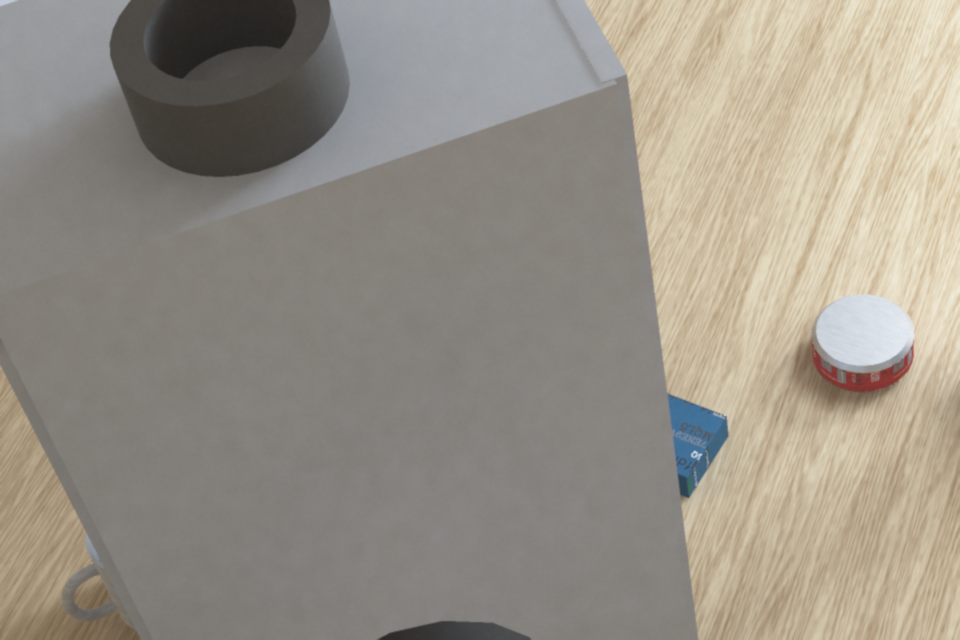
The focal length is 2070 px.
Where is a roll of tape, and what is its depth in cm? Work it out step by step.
Position in the image: (237, 107)
Edge pixels: (121, 88), (348, 88)
Apparent span = 348 - 121 = 227 px
True span ~ 11.1 cm
Depth = focal length * true span / apparent span = 2070 * 11.1 / 227 = 101.2 cm
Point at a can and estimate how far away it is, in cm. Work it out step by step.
Position in the image: (862, 343)
Edge pixels: (812, 343), (913, 343)
Apparent span = 913 - 812 = 101 px
True span ~ 8.3 cm
Depth = focal length * true span / apparent span = 2070 * 8.3 / 101 = 170.1 cm
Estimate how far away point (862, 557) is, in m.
1.635
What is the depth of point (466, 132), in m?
1.004
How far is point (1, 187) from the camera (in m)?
1.027
